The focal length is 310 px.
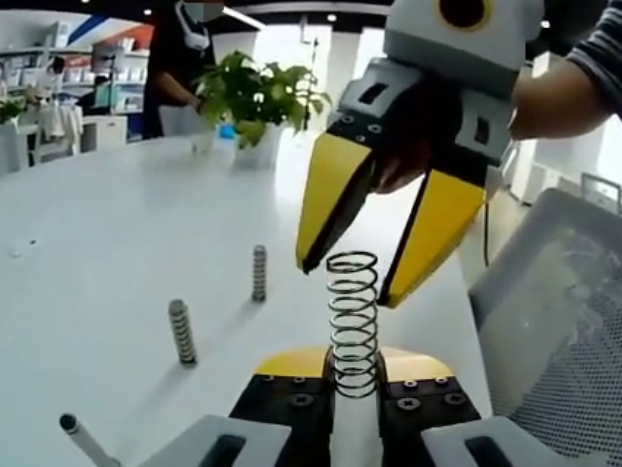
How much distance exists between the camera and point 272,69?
2.430 ft

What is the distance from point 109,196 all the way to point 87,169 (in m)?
0.311

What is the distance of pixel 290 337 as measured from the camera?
26.4cm

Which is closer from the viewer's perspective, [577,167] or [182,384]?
[182,384]

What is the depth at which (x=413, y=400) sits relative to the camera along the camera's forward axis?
7.5 centimetres

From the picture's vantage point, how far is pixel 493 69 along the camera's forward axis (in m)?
0.122

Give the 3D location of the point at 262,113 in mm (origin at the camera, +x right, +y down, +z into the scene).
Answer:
(-131, -310, 761)

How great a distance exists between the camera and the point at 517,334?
25.6 centimetres

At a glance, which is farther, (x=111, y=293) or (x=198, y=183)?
(x=198, y=183)

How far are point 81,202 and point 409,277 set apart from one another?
0.626m

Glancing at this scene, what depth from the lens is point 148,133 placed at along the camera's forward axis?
130.9 cm

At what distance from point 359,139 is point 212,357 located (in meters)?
0.206

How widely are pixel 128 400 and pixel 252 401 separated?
167 mm

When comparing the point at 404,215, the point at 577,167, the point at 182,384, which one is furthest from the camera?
the point at 577,167

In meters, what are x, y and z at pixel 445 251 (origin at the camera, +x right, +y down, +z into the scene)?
(0.042, 0.006, 0.090)

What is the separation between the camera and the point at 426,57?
0.139 m

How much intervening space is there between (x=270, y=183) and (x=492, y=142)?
2.060 feet

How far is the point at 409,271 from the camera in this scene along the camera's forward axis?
0.277 feet

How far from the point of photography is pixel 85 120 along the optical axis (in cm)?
223.1

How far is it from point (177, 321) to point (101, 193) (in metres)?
0.500

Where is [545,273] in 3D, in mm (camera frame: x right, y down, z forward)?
(247, 47, 260)

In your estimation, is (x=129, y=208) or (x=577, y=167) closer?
(x=129, y=208)

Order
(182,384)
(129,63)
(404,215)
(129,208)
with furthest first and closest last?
(129,63) → (404,215) → (129,208) → (182,384)
